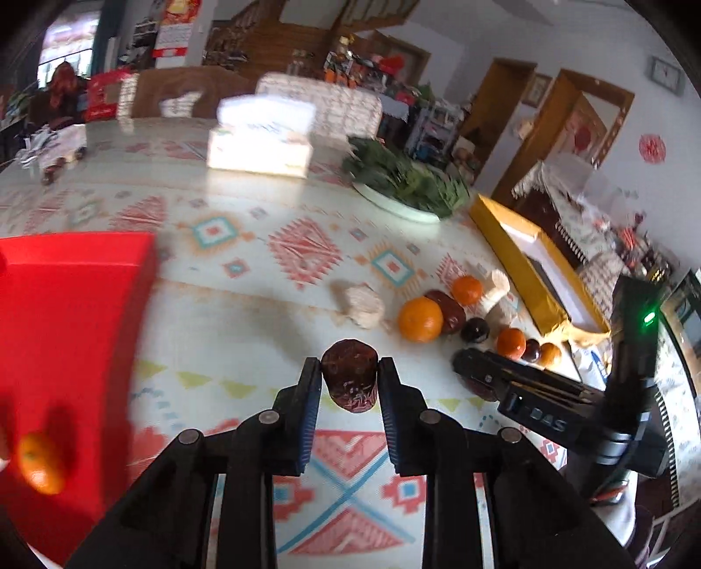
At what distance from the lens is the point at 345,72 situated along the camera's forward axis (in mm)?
1940

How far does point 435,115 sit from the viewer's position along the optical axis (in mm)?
3032

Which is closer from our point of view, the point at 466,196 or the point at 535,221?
the point at 466,196

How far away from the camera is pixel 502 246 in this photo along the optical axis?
38.4cm

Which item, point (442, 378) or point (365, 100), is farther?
point (365, 100)

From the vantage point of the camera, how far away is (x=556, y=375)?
171mm

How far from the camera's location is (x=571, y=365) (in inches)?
10.84

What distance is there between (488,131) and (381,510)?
376.6 cm

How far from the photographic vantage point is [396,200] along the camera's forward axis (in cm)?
35.2

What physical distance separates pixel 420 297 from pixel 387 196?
0.200m

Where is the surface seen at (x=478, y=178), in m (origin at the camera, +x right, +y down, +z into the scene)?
(1.548, -1.400, 2.757)

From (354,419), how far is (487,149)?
11.500 ft

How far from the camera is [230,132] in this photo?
27.4cm

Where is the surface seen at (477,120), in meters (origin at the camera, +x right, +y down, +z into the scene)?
(1.766, -2.417, 2.829)

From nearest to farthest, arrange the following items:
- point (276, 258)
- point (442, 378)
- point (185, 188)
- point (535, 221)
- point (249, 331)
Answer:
point (249, 331), point (442, 378), point (276, 258), point (185, 188), point (535, 221)

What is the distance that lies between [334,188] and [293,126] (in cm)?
11.1

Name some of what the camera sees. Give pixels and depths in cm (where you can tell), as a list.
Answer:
- dark red date [351,382]: 11.1 cm
- red tray [66,333]
- orange [40,456]

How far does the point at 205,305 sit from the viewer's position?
6.96 inches
